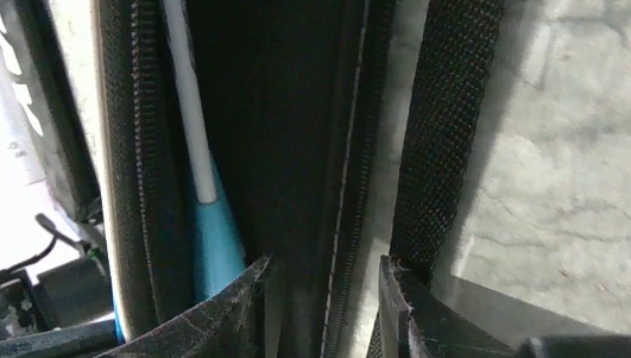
The z-distance from the camera to the point at <239, 209> is 19.8 cm.
Measured point to point, the point at <246, 94> and the point at <145, 301> are 7.2 cm apart.
In terms of distance to the camera, between the point at <246, 94> and the point at <397, 174> the larger belongs to the point at <246, 94>.
From the lens, the point at <145, 301> is about 16.2 cm away.
Looking through the camera, the point at <326, 181> is about 15.5 cm away.
As for the point at <423, 85> and the point at <626, 276>, the farther away is the point at <423, 85>.
